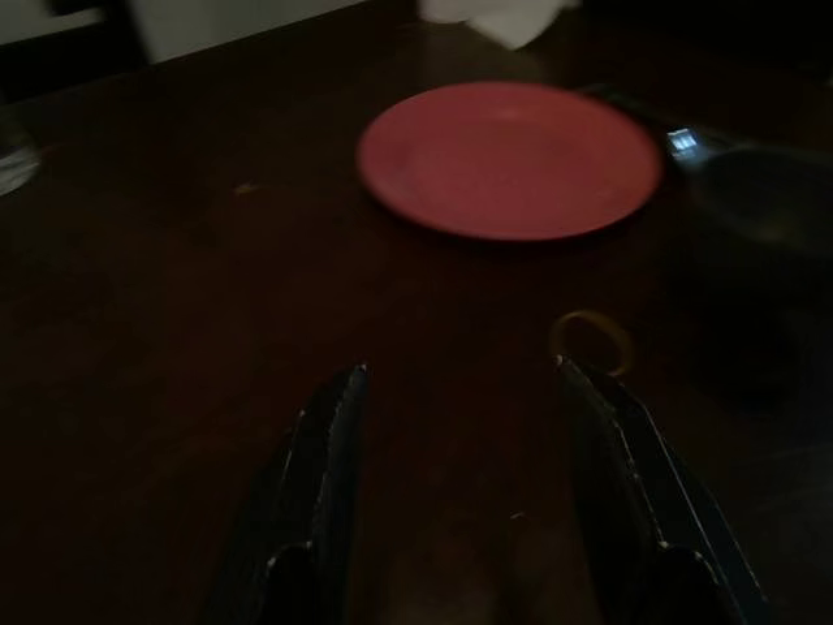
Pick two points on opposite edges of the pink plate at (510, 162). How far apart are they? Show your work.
Actual size ≈ 21.6 cm
Endpoints: (357, 162), (661, 162)
Size in the image = 661 - 357 = 304 px
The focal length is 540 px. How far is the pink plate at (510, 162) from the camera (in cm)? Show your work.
Distance = focal length * actual size / size in the image = 540 * 21.6 / 304 = 38.4 cm
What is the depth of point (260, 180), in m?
0.372
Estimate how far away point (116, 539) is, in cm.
20.6
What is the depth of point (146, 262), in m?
0.314
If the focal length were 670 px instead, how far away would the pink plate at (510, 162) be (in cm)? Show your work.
Distance = focal length * actual size / size in the image = 670 * 21.6 / 304 = 47.6 cm
